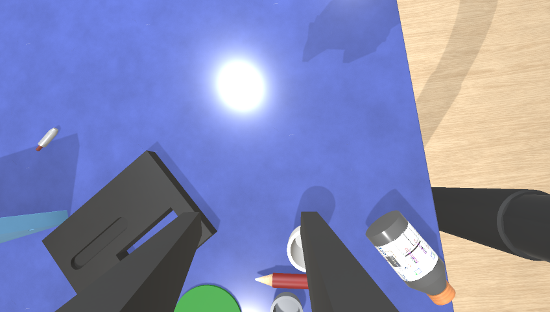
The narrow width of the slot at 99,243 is 2.0 centimetres.
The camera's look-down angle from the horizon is 82 degrees.
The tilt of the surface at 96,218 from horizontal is 0 degrees.
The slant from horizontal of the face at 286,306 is 0 degrees.
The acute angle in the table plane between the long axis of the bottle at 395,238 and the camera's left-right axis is 51 degrees.
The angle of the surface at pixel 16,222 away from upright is 0 degrees.
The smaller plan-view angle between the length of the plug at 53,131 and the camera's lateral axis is 50 degrees.
